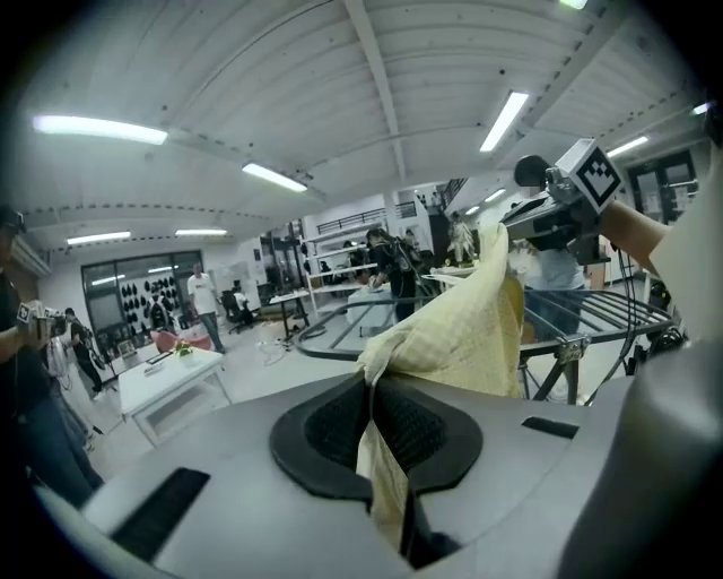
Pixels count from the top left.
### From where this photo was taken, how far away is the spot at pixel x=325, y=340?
260.0 cm.

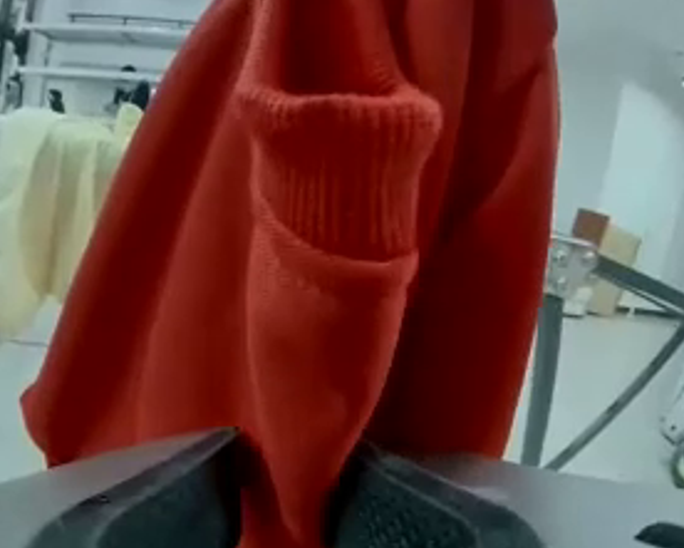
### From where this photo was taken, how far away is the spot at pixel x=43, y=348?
125.2 cm.

